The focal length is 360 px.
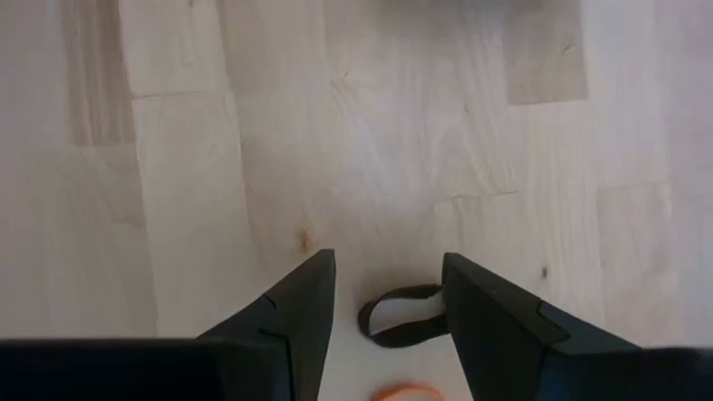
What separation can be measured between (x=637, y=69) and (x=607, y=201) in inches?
3.01

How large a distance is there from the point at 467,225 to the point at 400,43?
100 mm

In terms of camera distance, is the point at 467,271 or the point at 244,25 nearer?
the point at 467,271

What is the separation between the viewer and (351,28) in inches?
7.14

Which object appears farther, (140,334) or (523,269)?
(523,269)

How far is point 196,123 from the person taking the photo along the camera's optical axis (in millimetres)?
172

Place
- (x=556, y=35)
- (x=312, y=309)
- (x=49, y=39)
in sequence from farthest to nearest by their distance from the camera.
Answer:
(x=556, y=35)
(x=49, y=39)
(x=312, y=309)

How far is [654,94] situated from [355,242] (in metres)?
0.19

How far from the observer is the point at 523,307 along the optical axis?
70 millimetres

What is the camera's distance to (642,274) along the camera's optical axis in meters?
0.20

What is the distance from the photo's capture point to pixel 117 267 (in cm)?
16.9

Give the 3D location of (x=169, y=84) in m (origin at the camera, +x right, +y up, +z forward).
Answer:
(-0.089, 0.057, 0.170)

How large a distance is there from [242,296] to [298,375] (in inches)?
4.80

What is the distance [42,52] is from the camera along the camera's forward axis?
0.535 feet

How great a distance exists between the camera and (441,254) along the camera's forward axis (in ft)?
0.62

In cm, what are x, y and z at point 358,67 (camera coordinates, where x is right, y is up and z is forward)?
(0.1, 6.9, 18.2)

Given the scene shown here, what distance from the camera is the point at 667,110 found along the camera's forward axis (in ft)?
0.67
